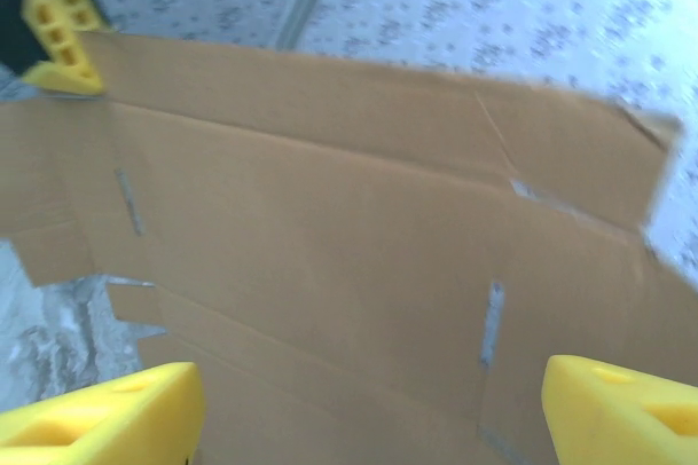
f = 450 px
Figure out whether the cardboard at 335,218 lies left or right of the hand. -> left
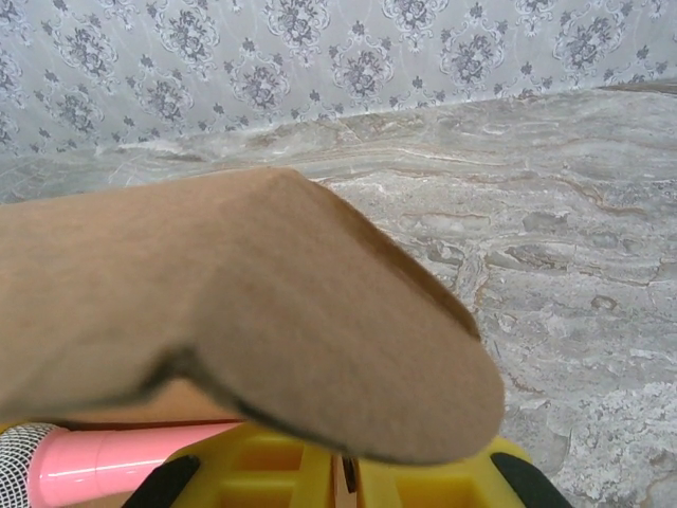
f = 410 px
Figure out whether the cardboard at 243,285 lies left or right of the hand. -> left
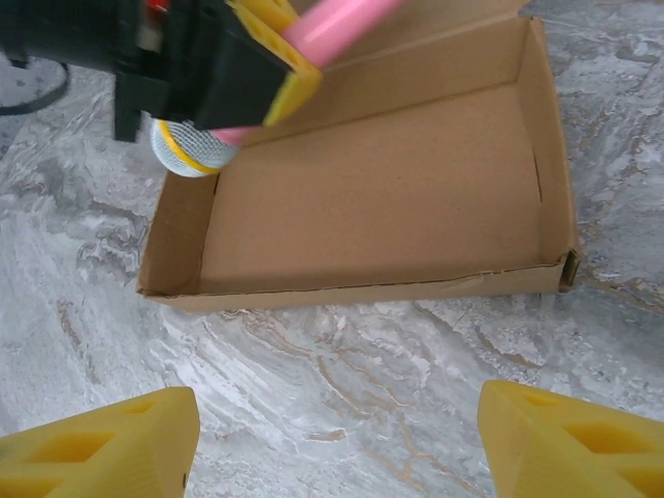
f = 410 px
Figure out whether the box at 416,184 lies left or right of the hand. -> right
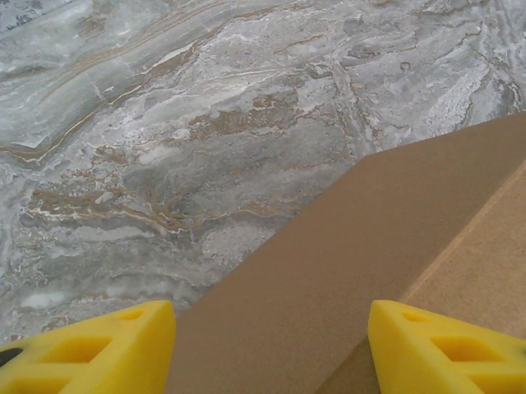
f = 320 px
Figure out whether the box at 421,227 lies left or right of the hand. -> right
